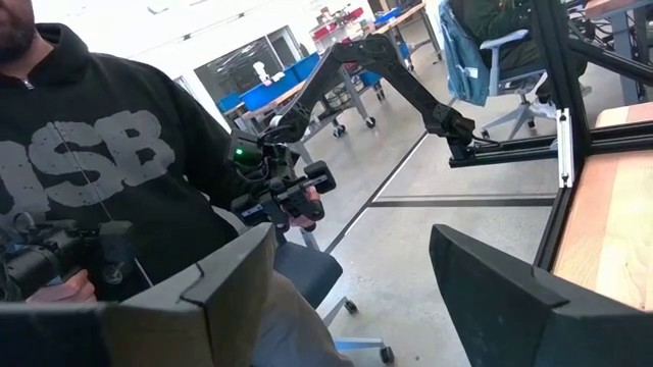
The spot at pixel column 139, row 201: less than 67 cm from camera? Yes.
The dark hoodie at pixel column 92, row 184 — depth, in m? The depth is 0.473 m.
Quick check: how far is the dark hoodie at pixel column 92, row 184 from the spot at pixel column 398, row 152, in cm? Best guess: 302.8 cm.
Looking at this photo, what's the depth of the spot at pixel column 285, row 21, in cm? 548.2 cm, roughly.
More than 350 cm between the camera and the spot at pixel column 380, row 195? No.
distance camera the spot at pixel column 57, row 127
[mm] It's 459 mm away.
